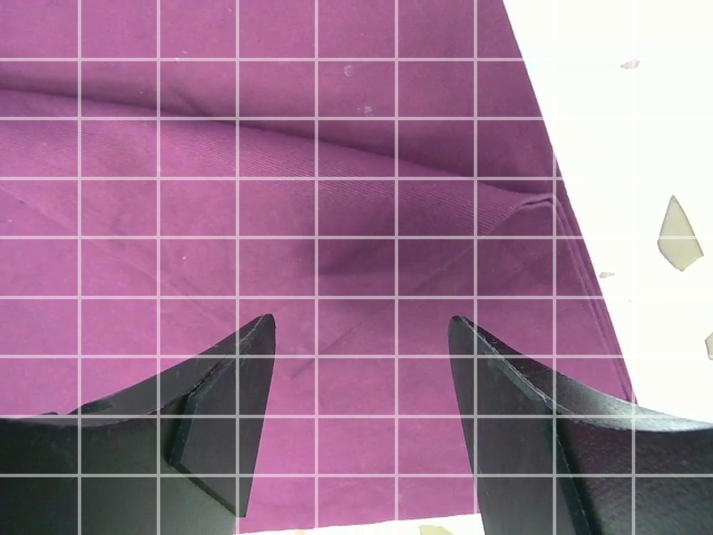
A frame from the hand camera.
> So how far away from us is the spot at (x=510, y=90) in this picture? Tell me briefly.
Estimated at 0.131 meters.
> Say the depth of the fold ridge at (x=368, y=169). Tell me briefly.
It's roughly 0.154 meters from the lens.
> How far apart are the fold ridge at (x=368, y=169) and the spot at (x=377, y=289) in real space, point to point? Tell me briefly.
They're about 0.048 meters apart.
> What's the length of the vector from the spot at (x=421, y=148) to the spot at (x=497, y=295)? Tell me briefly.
Roughly 0.061 meters.
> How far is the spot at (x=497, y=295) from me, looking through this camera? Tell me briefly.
Estimated at 0.164 meters.
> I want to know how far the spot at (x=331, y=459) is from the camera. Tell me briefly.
Estimated at 0.229 meters.
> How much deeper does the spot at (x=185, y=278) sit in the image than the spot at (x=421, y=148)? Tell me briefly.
The gap is 0.050 meters.
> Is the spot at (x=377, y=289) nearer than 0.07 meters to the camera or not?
No.
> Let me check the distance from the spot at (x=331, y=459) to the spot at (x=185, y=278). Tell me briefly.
My estimate is 0.119 meters.
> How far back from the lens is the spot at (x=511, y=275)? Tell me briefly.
Maybe 0.159 meters.
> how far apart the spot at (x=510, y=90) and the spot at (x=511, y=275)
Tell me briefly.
It comes to 0.063 meters.
